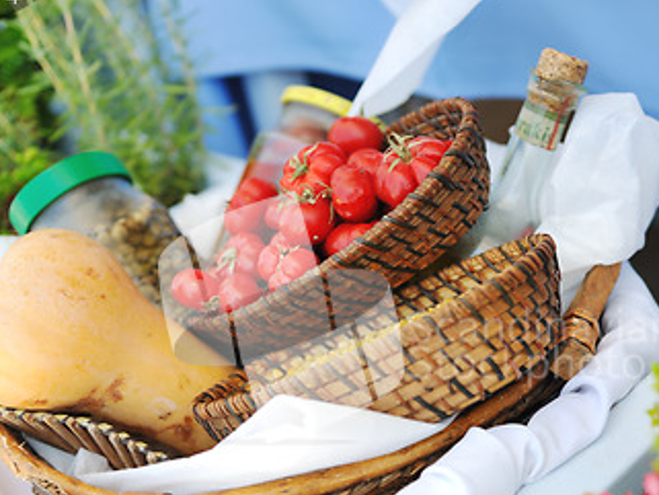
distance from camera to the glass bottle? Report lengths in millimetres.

approx. 685 millimetres

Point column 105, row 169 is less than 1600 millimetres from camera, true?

yes

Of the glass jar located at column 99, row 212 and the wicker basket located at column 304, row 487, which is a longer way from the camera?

the glass jar

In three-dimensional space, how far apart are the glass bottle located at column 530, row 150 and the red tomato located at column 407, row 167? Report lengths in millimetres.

approx. 109 millimetres

